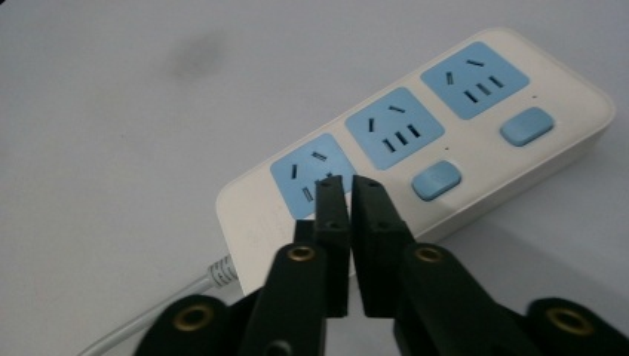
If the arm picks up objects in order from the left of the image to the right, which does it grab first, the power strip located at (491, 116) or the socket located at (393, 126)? the socket
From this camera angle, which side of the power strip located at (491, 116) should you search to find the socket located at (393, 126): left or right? left
